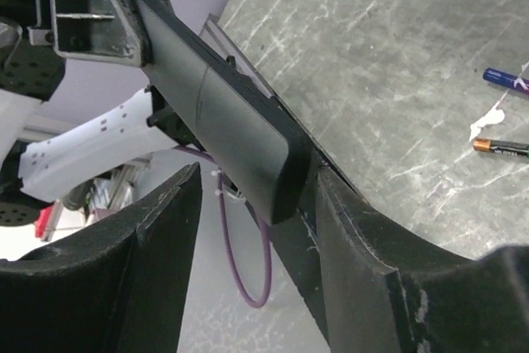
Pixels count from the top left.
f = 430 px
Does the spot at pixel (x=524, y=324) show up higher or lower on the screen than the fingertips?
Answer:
lower
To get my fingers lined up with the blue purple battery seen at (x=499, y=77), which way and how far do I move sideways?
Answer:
right: 17.7 centimeters
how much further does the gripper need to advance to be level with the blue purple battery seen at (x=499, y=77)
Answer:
15.2 centimeters
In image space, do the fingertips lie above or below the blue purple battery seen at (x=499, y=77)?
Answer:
below
